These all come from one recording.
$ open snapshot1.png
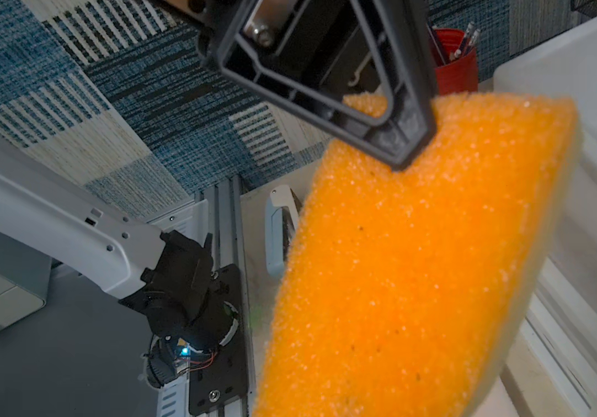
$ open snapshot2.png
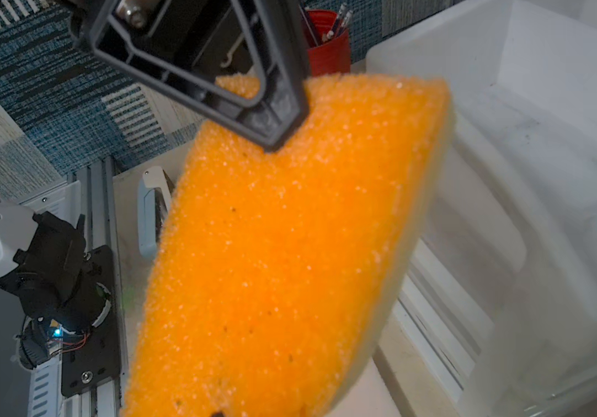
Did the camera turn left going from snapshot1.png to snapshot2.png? no
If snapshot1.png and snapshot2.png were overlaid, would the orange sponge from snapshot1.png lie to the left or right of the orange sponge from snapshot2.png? right
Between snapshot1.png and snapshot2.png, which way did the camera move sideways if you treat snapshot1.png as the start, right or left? right
